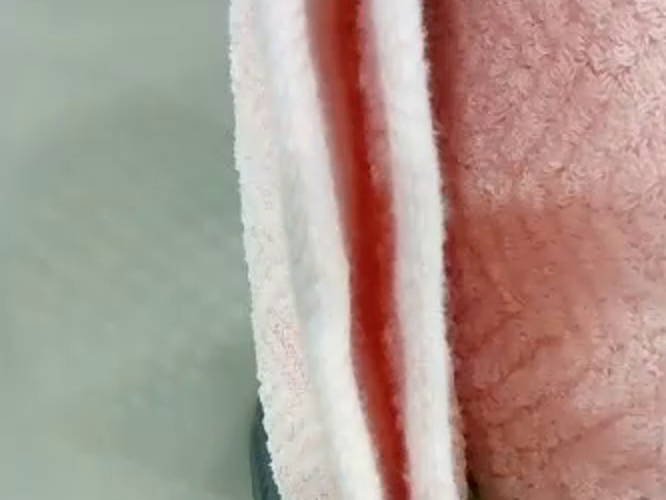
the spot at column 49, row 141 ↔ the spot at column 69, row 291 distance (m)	0.11
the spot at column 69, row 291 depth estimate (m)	0.52
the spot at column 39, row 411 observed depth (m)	0.52
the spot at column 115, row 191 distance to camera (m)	0.51
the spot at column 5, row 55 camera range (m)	0.48
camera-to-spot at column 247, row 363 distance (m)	0.56
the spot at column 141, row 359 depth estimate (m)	0.54
